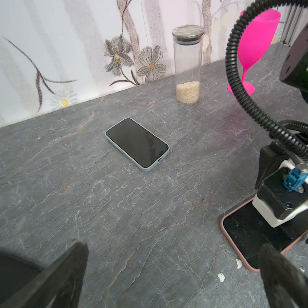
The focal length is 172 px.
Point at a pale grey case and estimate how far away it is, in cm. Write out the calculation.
Position in the image: (137, 144)
Endpoints: (125, 156), (148, 130)
Apparent size = √((148 − 125)² + (156 − 130)²) = 35 px
Actual size ≈ 7.5 cm
Distance = focal length × actual size / apparent size = 172 × 7.5 / 35 = 36.9 cm
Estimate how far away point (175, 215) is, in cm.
27.8
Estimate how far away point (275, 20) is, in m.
0.345
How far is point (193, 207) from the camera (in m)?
0.284
